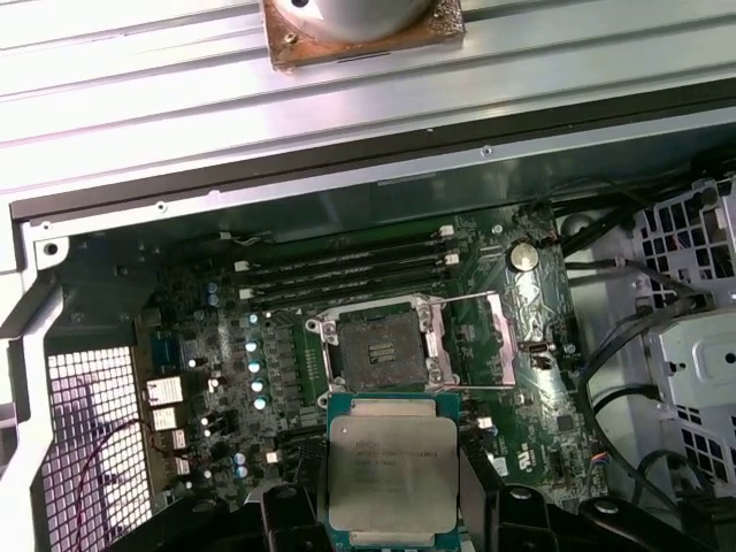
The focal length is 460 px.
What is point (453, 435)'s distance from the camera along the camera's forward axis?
153mm

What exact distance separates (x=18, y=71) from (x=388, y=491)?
42.3 cm

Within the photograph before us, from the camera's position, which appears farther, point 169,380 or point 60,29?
point 60,29

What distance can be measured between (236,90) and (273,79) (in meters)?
0.030

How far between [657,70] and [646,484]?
302 millimetres

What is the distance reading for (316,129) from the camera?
0.354m

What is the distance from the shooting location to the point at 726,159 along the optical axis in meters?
0.264

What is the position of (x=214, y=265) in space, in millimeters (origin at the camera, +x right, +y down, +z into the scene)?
(-112, -12, 337)

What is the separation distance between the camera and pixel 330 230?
332 millimetres

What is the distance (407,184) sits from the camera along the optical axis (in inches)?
9.23

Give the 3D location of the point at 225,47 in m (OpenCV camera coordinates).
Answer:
(-0.111, -0.185, 0.360)

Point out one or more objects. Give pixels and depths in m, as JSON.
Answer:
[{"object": "green motherboard", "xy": [206, 334], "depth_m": 0.335}, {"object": "cpu cover", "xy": [501, 340], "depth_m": 0.330}]

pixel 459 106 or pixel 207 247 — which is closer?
pixel 207 247

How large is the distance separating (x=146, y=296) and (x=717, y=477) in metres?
0.391

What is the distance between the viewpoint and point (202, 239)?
29.0cm

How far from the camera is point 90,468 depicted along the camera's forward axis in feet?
0.787

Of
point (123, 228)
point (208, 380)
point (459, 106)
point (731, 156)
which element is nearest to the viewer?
point (123, 228)

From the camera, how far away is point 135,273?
267 millimetres
